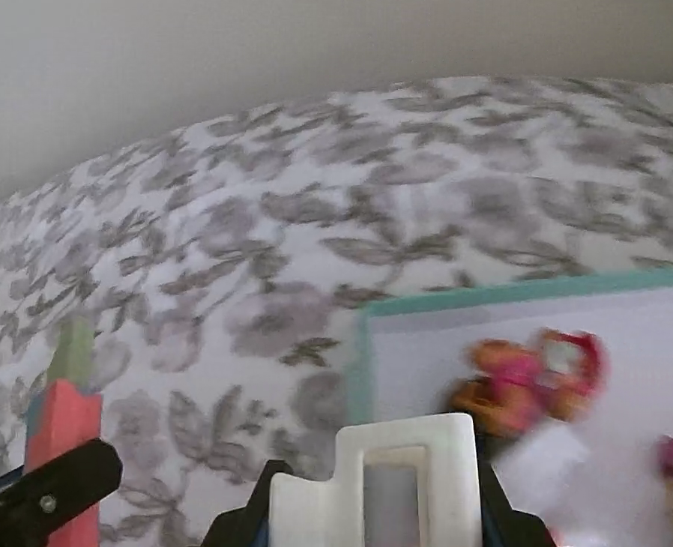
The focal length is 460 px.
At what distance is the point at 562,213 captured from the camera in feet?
0.962

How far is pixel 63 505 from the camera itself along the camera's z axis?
0.102 meters

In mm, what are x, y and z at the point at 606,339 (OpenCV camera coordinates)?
(151, 33, 225)

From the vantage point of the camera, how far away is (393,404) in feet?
0.790

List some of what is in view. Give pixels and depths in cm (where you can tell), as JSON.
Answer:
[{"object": "orange figurine", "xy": [504, 390], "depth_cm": 18.1}, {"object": "white plastic hollow clip", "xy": [403, 528]}]

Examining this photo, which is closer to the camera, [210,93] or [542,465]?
[542,465]

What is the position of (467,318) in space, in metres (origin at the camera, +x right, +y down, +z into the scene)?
(0.074, 0.025, 0.254)

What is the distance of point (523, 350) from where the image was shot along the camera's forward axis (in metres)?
0.194

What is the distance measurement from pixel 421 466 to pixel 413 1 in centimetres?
46.4

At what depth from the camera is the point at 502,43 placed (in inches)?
16.79

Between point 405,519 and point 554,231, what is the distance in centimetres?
24.7

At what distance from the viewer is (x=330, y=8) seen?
1.440 ft

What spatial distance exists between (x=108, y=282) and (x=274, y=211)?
0.174 metres

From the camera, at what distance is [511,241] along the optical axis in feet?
0.954

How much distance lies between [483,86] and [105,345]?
42.1 cm

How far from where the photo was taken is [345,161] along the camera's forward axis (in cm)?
39.3

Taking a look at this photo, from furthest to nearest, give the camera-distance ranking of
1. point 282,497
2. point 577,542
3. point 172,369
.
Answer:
point 172,369 → point 577,542 → point 282,497

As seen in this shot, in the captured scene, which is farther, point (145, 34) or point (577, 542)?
point (145, 34)
